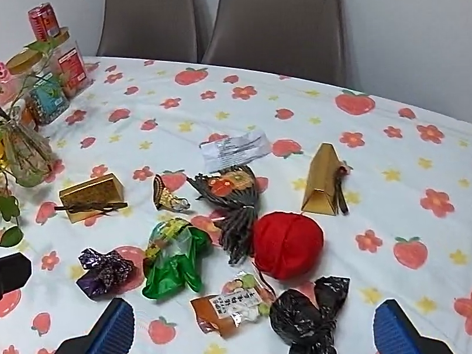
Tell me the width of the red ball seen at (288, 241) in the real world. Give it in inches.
3.1 in

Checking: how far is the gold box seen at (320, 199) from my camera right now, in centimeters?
47.9 cm

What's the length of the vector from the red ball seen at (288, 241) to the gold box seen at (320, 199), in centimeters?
11.1 cm

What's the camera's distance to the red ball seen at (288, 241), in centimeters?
39.4 cm

